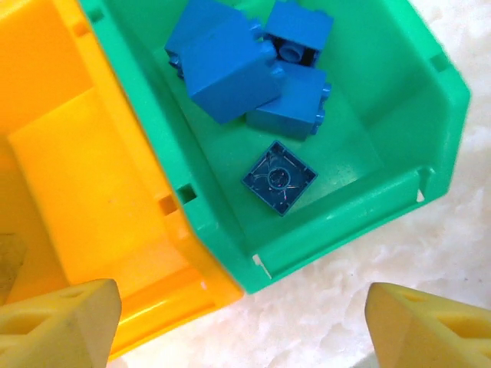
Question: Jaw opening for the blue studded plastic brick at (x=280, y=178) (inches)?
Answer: Approximately 1.2 inches

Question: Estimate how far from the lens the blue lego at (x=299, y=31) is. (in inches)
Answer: Approximately 5.9 inches

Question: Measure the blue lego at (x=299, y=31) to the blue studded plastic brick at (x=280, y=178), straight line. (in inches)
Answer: Approximately 3.0 inches

